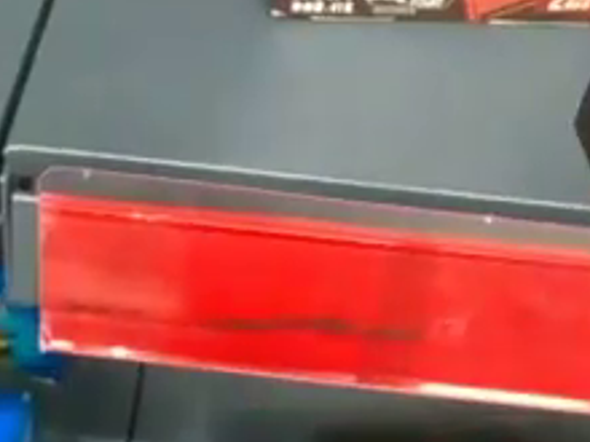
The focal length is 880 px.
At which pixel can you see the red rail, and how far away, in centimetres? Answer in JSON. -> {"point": [406, 287], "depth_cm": 20}
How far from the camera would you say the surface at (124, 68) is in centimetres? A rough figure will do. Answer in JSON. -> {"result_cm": 22}
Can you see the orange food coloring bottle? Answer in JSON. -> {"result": false}
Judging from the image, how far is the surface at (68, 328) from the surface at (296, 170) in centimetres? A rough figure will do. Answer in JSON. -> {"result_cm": 7}
